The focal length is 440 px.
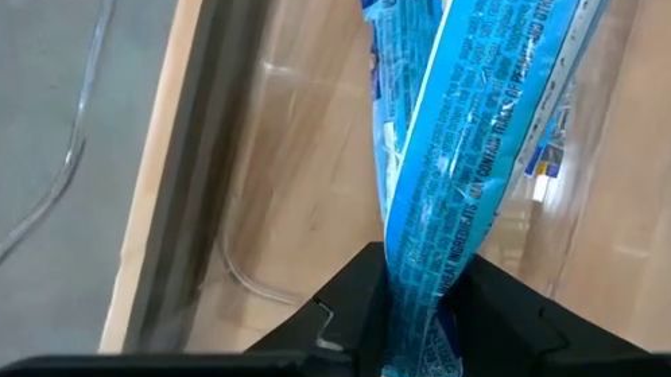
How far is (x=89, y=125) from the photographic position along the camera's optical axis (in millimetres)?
1155

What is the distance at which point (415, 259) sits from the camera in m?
0.085

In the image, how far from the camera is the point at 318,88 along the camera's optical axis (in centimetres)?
19.0

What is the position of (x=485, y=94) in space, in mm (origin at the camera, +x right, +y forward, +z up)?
(26, 73, 16)

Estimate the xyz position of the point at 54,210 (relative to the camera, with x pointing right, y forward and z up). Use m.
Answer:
(-0.715, 1.183, -0.057)

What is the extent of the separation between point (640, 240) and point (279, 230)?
0.152 metres

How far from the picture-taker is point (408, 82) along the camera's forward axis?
16.0cm

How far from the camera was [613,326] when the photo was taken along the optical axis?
17.0 cm

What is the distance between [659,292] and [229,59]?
0.667 ft

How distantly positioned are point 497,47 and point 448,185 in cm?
2.5

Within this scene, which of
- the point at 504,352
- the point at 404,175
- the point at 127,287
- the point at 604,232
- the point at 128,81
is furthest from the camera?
the point at 128,81

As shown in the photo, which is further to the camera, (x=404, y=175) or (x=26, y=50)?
(x=26, y=50)

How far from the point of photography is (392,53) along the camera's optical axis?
0.531ft

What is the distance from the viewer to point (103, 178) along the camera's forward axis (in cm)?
115.3

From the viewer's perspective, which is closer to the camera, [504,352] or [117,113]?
[504,352]

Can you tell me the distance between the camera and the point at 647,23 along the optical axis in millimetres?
164

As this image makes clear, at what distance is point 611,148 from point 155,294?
200 millimetres

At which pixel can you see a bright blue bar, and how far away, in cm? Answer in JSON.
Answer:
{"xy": [495, 100], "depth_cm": 7.3}
